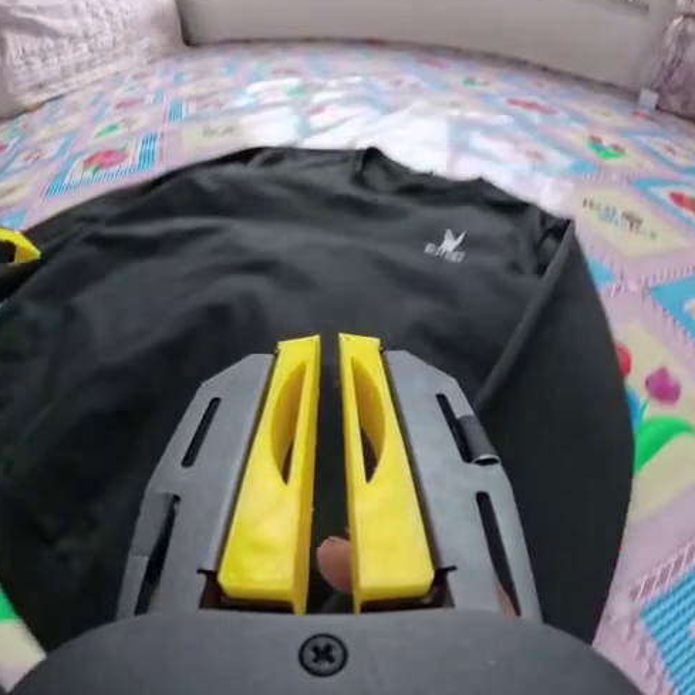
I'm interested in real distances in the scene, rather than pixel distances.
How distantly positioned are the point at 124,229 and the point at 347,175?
0.474 metres

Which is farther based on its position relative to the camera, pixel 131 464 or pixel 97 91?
pixel 97 91

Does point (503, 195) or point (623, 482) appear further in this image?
point (503, 195)

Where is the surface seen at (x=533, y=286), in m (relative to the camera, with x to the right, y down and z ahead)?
(0.273, -0.090, 0.545)

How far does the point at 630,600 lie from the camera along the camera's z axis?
0.288m

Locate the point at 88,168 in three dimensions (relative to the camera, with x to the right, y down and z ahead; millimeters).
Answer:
(-780, -545, 986)

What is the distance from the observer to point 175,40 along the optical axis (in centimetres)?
245.6

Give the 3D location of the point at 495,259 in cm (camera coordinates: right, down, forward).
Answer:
(23.8, -14.1, 60.8)

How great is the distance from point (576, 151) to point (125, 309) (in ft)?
4.019

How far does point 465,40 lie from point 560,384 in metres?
2.571

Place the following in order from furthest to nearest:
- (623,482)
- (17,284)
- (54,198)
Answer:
(54,198), (17,284), (623,482)

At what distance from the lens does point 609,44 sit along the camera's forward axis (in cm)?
162.5

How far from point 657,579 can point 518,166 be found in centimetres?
90.5

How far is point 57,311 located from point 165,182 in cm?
38.2

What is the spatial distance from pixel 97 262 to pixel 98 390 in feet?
1.009

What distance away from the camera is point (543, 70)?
184.1 centimetres

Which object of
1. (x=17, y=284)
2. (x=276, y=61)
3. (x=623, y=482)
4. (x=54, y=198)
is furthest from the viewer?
(x=276, y=61)

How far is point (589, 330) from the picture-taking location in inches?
18.44

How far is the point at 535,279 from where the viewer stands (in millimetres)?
555

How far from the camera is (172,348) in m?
0.495

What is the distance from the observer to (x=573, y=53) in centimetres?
176.9

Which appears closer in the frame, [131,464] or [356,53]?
[131,464]

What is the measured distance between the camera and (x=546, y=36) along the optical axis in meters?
1.774
